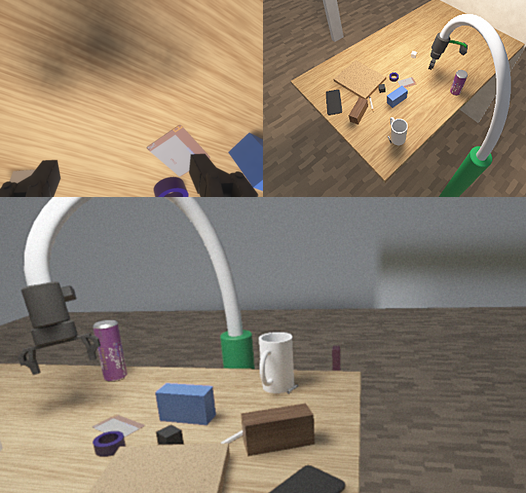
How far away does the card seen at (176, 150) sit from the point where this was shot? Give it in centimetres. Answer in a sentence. The camera is 28.5 cm from the card seen at (176, 150).
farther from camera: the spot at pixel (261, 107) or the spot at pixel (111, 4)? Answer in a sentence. The farther one is the spot at pixel (261, 107).
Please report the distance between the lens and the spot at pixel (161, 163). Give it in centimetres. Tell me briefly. Roughly 29.6 cm.
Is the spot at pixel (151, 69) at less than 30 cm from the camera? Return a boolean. true
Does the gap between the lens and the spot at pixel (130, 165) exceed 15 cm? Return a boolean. true
